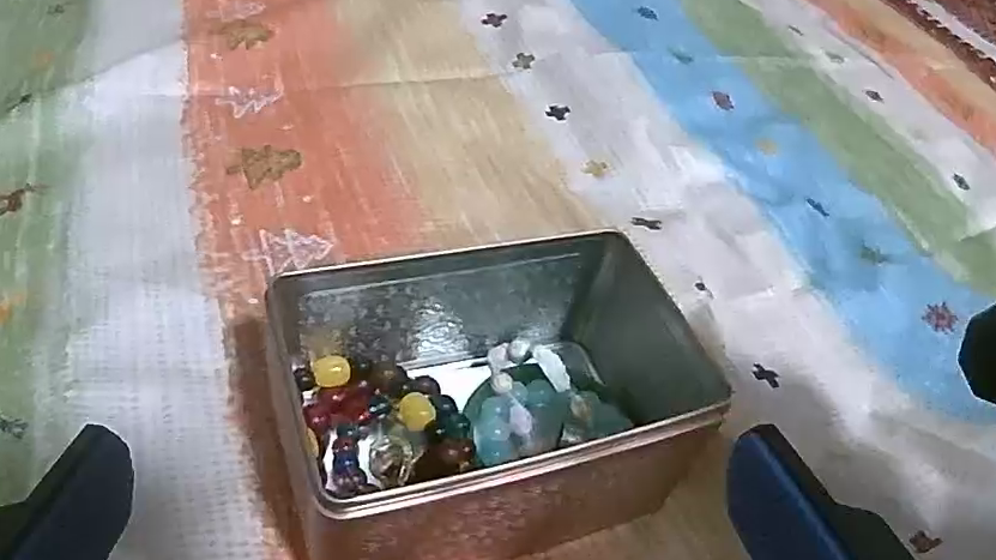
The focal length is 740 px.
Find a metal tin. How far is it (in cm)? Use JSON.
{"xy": [430, 308], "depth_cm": 28.1}
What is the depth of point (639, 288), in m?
0.273
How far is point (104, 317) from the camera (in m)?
0.299
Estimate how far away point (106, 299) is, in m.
0.309
